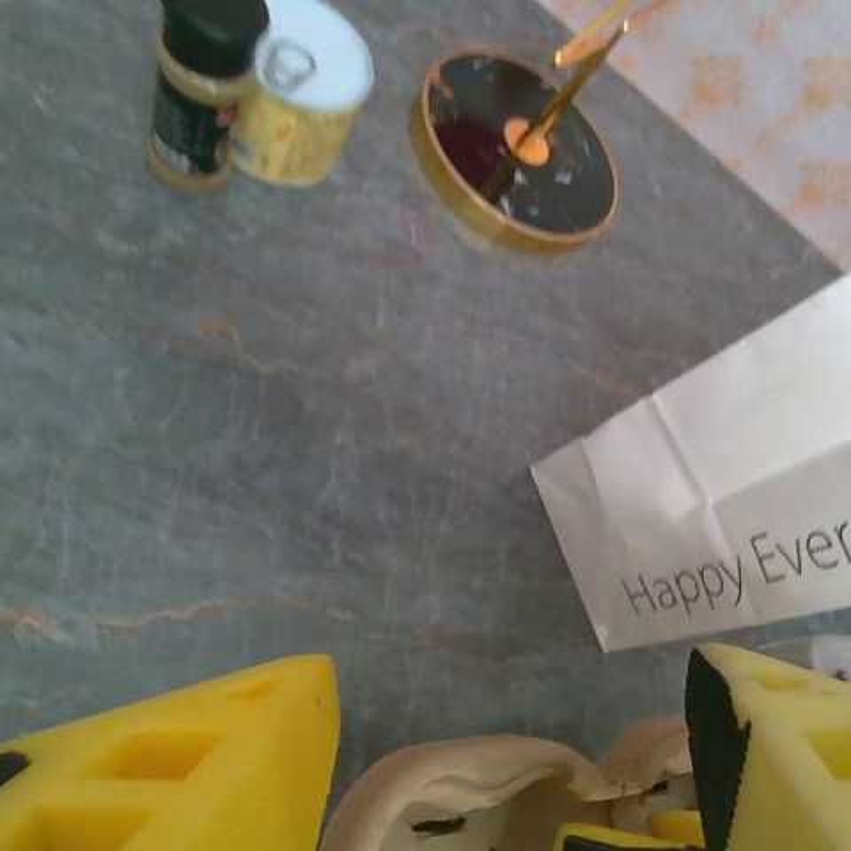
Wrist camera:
### A box must be placed so both the carrier seen at [476, 798] and the small jar seen at [201, 89] are to its left in the image. Which one should it sit just beside, the carrier seen at [476, 798] or the small jar seen at [201, 89]?
the carrier

### Viewed upside down, would the carrier seen at [476, 798] look higher in the photo than the small jar seen at [201, 89]?
yes

### If the photo were rotated a quarter turn clockwise, would the small jar seen at [201, 89] end up nearer the top or bottom?
top

